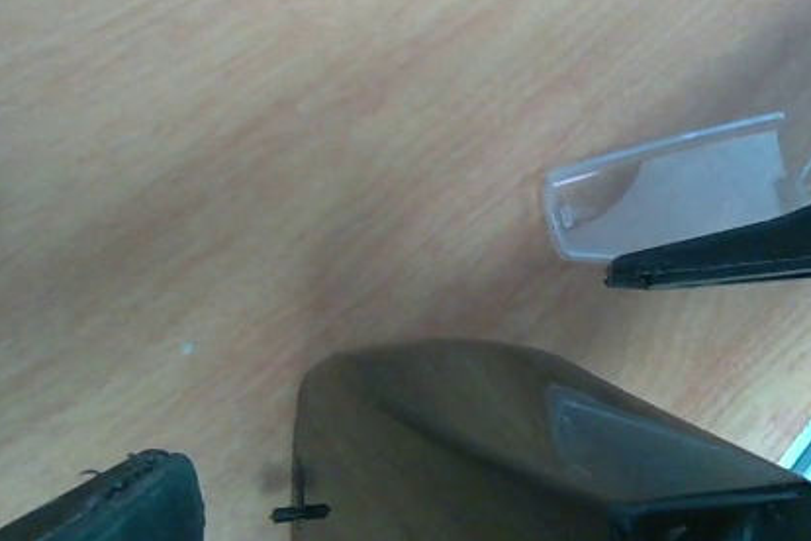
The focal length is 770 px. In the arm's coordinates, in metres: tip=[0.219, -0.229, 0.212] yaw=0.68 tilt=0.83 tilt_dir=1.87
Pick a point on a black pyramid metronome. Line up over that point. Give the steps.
Black pyramid metronome: pixel (547, 516)
Spot straight below the gripper: (362, 478)
Offset right in the image ≈ 0.015 m
Offset up in the image ≈ -0.005 m
Image right, in the arm's axes = (cos(yaw), sin(yaw)) = (cos(0.68), sin(0.68)) = (0.778, 0.629)
Image up, in the arm's axes = (-sin(yaw), cos(yaw)) = (-0.629, 0.778)
Move = offset right × image right + offset up × image up = 0.015 × (0.778, 0.629) + (-0.005) × (-0.629, 0.778) = (0.015, 0.006) m
Target = tip + move = (0.219, -0.229) + (0.015, 0.006) = (0.234, -0.223) m
Distance to move = √(0.015² + 0.006²) = 0.016 m
Lined up before the move (within 0.02 m)? 0.016 < 0.02, so yes
